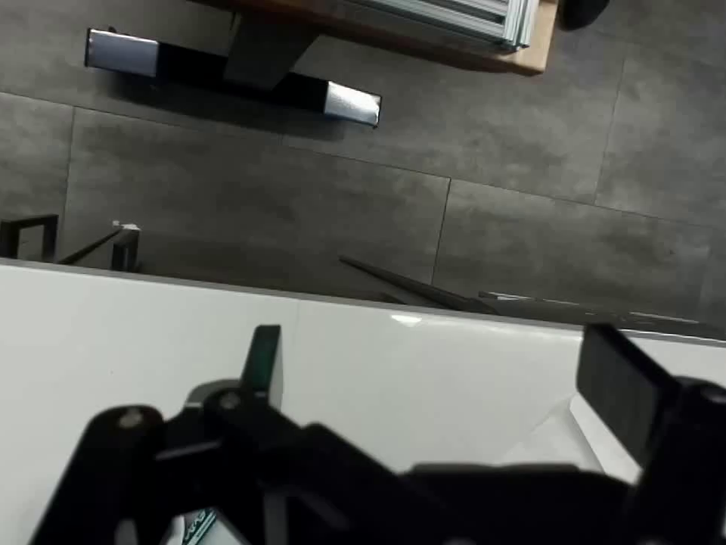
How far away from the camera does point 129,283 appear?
0.46m

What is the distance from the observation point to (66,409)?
46.2 centimetres

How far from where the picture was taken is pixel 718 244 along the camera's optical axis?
1.79 m

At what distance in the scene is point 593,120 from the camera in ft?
5.29

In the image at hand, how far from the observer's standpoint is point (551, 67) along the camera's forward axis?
1553 millimetres

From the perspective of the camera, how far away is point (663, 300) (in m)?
1.75

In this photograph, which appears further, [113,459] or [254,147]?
[254,147]

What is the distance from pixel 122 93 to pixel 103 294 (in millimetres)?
924

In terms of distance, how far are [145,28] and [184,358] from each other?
100.2 cm

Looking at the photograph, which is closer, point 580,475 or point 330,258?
point 580,475

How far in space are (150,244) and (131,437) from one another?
127.2cm

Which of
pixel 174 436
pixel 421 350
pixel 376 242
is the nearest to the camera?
pixel 174 436

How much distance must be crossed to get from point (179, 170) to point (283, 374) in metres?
0.91

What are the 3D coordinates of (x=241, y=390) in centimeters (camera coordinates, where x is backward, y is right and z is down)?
(-12.1, -2.7, 2.6)

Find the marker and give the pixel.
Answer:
(200,524)

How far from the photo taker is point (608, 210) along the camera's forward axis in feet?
5.44

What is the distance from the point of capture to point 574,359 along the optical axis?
62.7 cm

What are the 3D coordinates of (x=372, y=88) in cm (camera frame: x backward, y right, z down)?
(-139.5, 2.2, -45.9)
